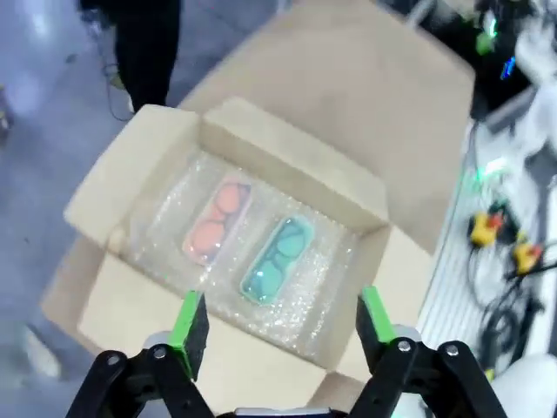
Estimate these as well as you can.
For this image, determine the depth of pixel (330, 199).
Somewhere near 507 mm.
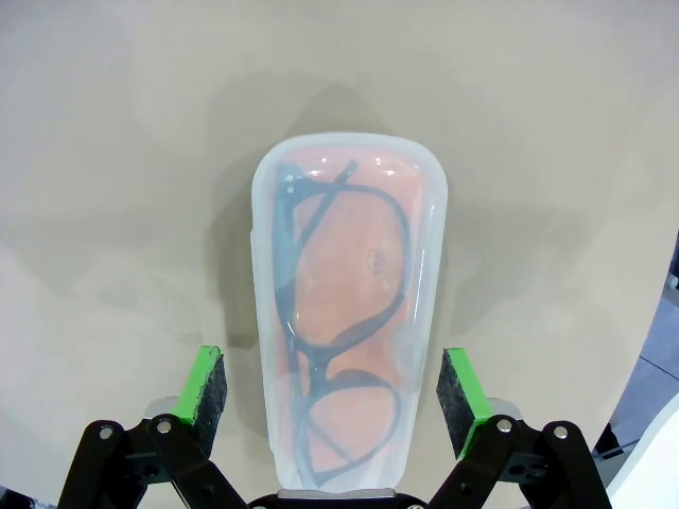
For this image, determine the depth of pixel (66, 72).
Somewhere near 110 mm.
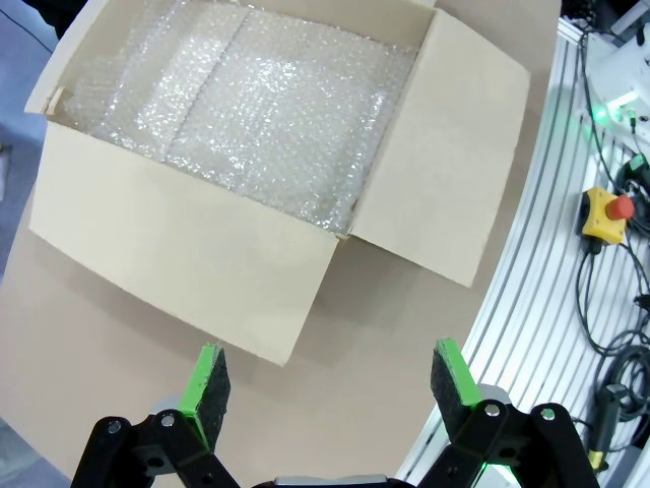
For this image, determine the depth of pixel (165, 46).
Somewhere near 398 mm.
